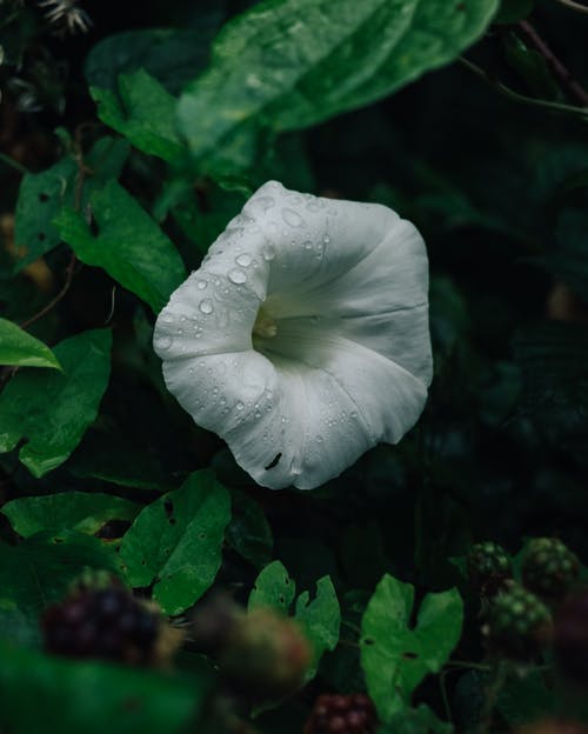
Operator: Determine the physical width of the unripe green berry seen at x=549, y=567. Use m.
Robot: Around 0.013 meters across.
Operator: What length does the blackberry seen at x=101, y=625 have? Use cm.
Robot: I'd put the blackberry seen at x=101, y=625 at 2.0 centimeters.
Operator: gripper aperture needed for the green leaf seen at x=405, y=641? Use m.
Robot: My estimate is 0.019 meters.
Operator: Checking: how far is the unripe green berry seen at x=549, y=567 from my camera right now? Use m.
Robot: Looks like 0.301 meters.
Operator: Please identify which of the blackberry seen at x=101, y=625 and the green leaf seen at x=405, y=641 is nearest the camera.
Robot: It looks like the blackberry is nearer.
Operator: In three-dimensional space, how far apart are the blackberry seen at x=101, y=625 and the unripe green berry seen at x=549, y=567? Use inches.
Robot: Just about 3.9 inches.
